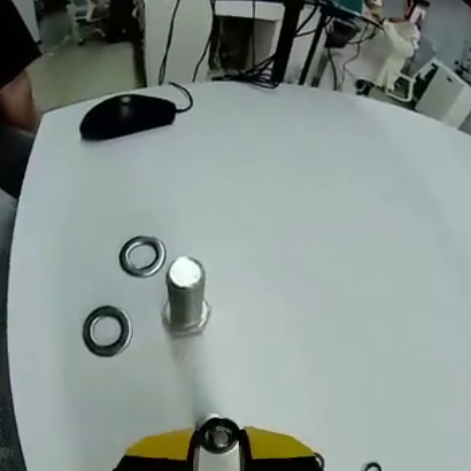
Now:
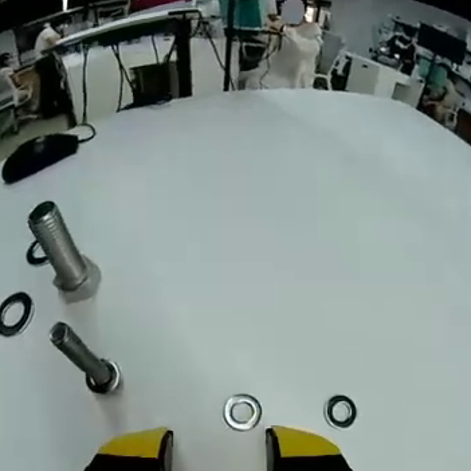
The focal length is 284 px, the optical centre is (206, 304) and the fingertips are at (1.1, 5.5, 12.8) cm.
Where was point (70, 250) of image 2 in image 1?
[199, 301]
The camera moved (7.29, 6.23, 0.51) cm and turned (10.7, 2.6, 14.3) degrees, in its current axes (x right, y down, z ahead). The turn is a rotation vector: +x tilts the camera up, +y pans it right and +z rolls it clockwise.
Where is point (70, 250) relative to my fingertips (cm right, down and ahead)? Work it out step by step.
Match in image 1: (199, 301)
Lens distortion: too large to triangulate
Estimated depth ≈ 15.2 cm
Right of the camera ≈ -8.1 cm
Down from the camera ≈ -3.2 cm
Offset = (right, down, depth) - fingertips = (-8.1, -3.2, 15.2) - (1.1, 5.5, 12.8) = (-9.2, -8.7, 2.4) cm
Between the fingers? no
